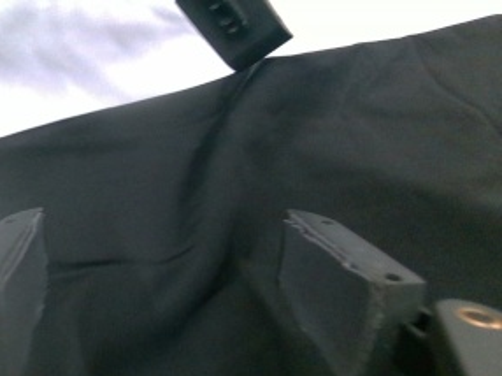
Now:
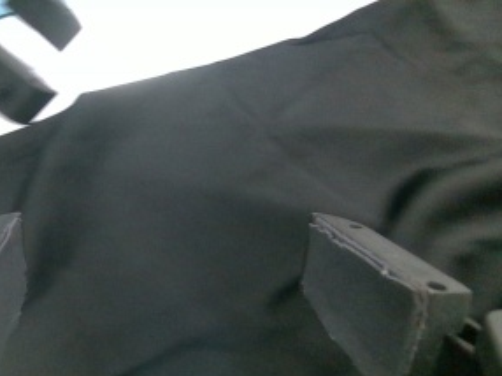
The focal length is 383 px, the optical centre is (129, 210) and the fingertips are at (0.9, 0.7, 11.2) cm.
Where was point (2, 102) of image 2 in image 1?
[227, 44]
